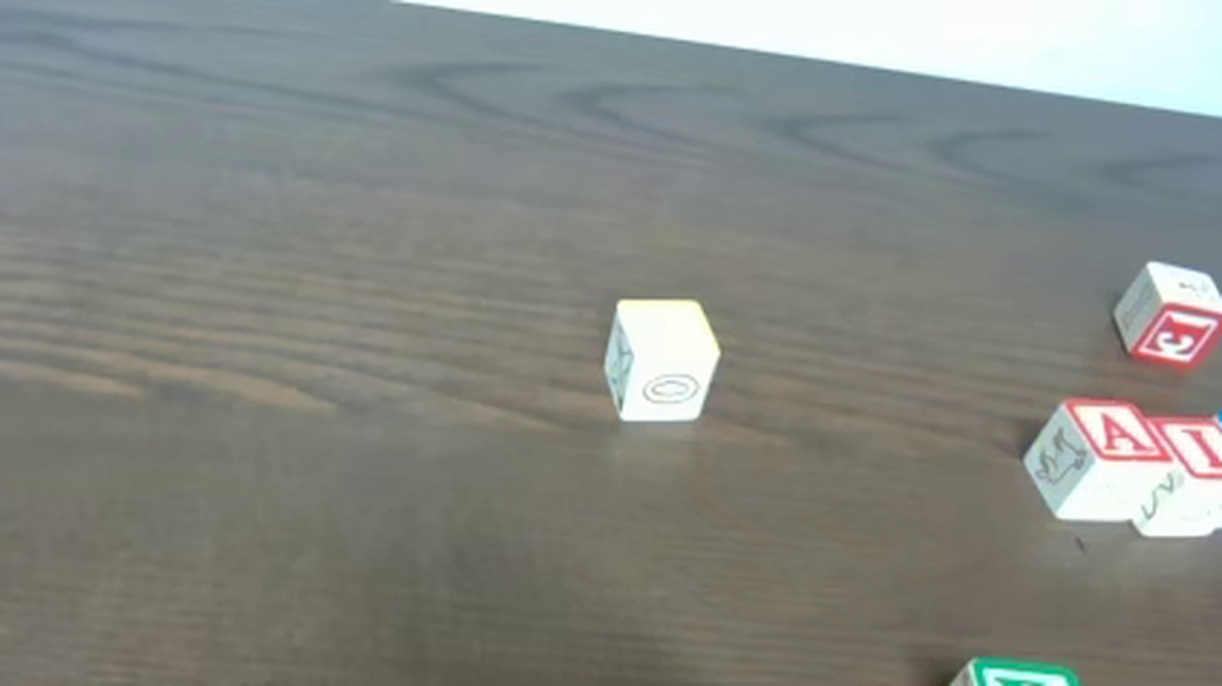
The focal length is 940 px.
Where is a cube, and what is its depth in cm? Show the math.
Pixel: (1171, 318)
Edge pixels: (1141, 359), (1202, 274)
Span in the image = √((1202 − 1141)² + (359 − 274)²) = 105 px
Physical span ≈ 4.3 cm
Depth = focal length × physical span ÷ span in the image = 940 × 4.3 ÷ 105 = 38.5 cm
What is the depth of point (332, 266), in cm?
36.3
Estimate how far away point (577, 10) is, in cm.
57.6
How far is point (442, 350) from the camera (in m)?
0.339
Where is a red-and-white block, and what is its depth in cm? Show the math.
Pixel: (1203, 488)
Edge pixels: (1197, 419), (1197, 534)
Span in the image = 534 − 419 = 115 px
Physical span ≈ 4.0 cm
Depth = focal length × physical span ÷ span in the image = 940 × 4.0 ÷ 115 = 32.7 cm
